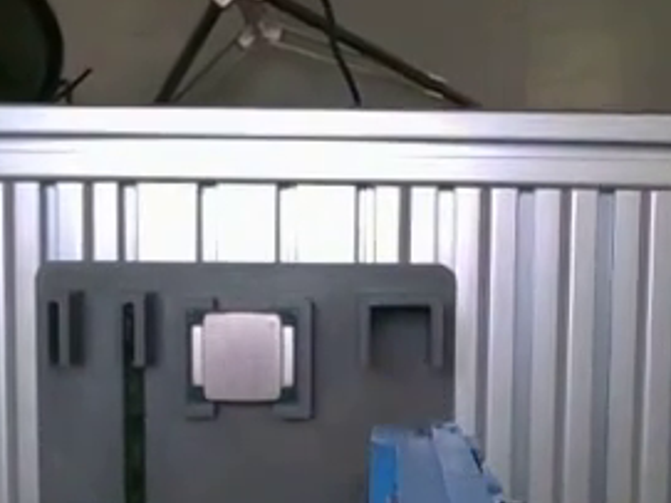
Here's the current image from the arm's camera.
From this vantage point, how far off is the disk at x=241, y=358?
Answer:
Looks like 0.469 meters.
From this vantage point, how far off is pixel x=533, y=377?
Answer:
Looks like 0.487 meters.
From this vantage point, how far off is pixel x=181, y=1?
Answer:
Looks like 1.305 meters.
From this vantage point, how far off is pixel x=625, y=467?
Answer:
Looks like 0.484 meters.
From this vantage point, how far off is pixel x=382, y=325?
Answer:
Looks like 0.478 meters.
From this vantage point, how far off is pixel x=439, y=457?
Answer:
Looks like 0.203 meters.
